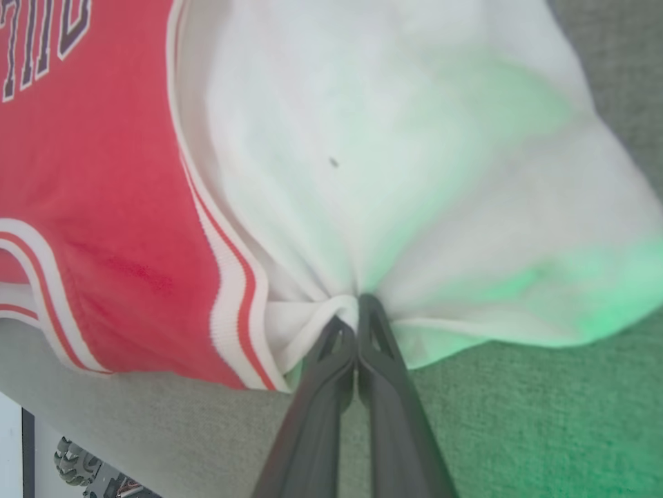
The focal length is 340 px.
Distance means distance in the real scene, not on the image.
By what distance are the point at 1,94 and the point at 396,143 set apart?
8.03 inches

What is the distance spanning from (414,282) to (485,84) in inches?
1.80

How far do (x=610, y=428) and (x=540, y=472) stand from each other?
0.02 metres

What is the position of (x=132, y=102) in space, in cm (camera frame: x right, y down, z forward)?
(-6.8, -5.0, 11.7)

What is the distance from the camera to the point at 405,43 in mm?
74

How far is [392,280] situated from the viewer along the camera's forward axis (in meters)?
0.08

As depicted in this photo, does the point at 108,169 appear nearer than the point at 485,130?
No

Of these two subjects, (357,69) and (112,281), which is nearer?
(357,69)

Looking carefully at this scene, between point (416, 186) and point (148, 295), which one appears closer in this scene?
point (416, 186)

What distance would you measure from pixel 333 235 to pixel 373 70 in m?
0.04

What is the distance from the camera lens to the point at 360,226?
8.5 cm

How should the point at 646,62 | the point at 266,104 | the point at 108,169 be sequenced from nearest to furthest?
the point at 646,62 → the point at 266,104 → the point at 108,169

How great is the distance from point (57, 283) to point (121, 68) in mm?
85

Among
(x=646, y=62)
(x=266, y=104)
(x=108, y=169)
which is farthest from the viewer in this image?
(x=108, y=169)

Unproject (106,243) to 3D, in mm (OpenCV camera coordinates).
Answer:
(-84, -2, 129)

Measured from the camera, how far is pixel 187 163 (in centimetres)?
10.3

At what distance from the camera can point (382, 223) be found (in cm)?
8.3

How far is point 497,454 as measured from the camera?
84mm

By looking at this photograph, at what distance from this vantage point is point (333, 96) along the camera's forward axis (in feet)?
0.27

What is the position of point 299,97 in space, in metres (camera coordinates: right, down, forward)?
(-0.008, -0.039, 0.088)

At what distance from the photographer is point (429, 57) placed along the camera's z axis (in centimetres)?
7.2

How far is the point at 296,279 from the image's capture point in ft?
0.31

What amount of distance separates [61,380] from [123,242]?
0.11 meters
